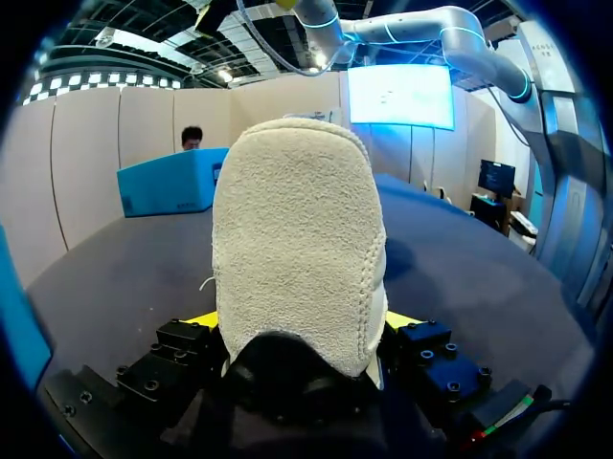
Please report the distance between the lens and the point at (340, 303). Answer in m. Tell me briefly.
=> The distance between the lens and the point at (340, 303) is 0.070 m.
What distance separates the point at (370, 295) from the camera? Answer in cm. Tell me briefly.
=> The range from the camera to the point at (370, 295) is 7.3 cm.
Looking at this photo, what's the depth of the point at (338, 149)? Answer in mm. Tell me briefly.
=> The point at (338, 149) is at a depth of 72 mm.
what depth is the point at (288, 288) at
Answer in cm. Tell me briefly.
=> In this image, the depth of the point at (288, 288) is roughly 7.0 cm.
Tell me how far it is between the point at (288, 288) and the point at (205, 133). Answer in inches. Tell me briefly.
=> The Euclidean distance from the point at (288, 288) to the point at (205, 133) measures 109.9 in.
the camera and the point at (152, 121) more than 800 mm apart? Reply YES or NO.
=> YES
